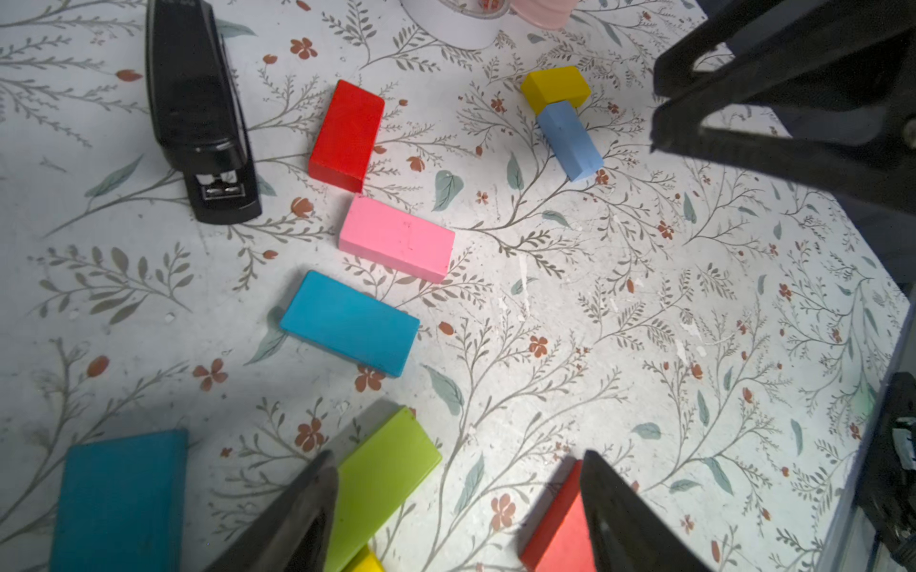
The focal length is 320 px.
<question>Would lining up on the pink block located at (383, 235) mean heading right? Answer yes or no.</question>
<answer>No</answer>
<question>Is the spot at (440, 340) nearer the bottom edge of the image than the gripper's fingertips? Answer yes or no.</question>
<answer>No</answer>
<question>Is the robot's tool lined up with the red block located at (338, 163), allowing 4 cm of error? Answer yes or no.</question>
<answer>No</answer>
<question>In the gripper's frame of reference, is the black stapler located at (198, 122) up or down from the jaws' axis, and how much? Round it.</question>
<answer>Up: 8 cm</answer>
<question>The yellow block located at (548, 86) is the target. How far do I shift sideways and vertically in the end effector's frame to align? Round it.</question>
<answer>Right: 8 cm / up: 11 cm</answer>
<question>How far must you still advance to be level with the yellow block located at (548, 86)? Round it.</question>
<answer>25 cm</answer>
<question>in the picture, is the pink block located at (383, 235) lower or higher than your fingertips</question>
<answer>Higher</answer>
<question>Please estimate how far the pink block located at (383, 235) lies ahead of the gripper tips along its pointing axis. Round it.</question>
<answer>10 cm</answer>
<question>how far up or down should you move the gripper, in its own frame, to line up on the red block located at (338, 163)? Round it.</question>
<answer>Up: 6 cm</answer>
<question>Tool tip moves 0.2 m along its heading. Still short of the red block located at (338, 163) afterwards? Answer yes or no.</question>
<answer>No</answer>
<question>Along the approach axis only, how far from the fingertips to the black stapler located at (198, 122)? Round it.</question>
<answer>8 cm</answer>
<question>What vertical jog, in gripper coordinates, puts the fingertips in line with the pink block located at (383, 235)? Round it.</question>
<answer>Up: 3 cm</answer>
